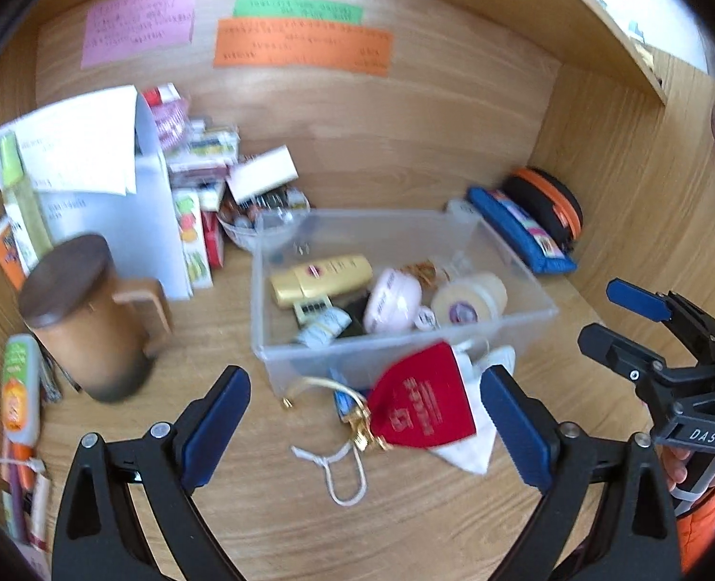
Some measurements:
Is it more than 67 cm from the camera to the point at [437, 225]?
No.

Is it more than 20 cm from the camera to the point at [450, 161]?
Yes.

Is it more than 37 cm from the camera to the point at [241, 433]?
No.

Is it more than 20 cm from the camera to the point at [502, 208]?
Yes.

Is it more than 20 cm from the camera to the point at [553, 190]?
Yes.

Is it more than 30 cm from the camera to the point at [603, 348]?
No.

